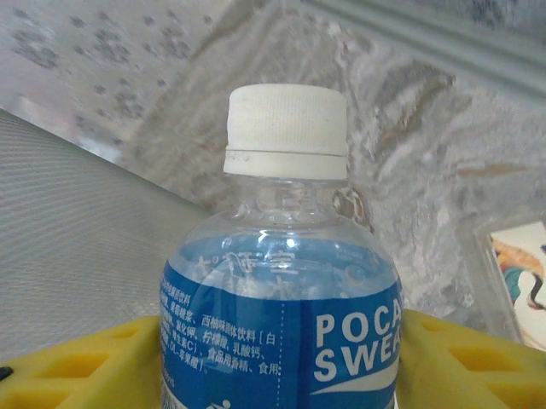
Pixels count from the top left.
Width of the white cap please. 2.9 cm.
